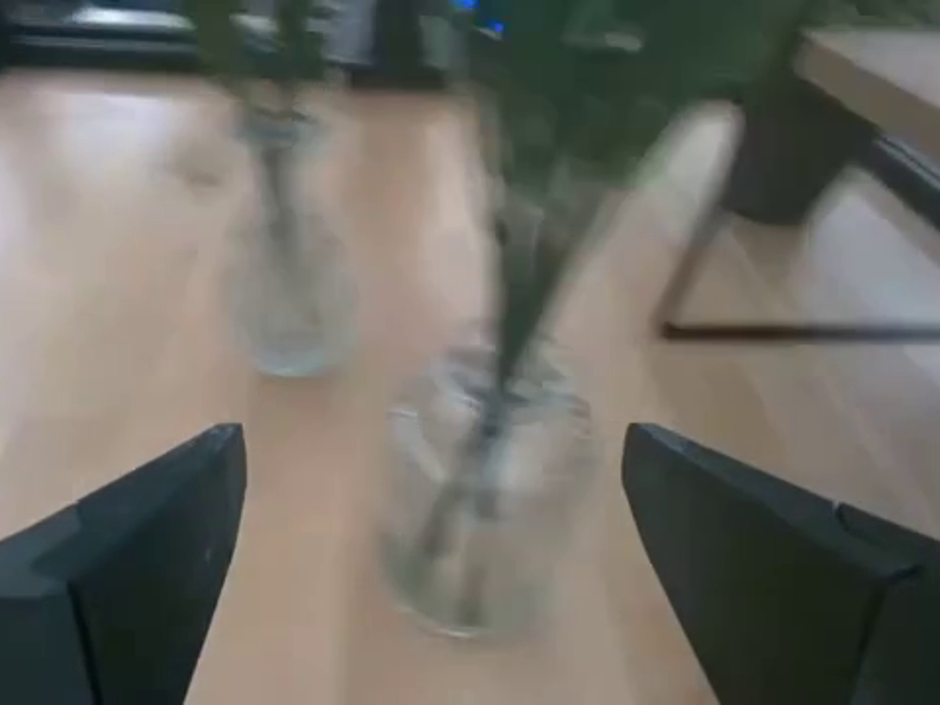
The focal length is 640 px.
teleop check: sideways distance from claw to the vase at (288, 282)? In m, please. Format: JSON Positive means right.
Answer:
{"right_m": -0.051}
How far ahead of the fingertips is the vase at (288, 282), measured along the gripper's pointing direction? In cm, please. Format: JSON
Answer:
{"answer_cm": 16.3}
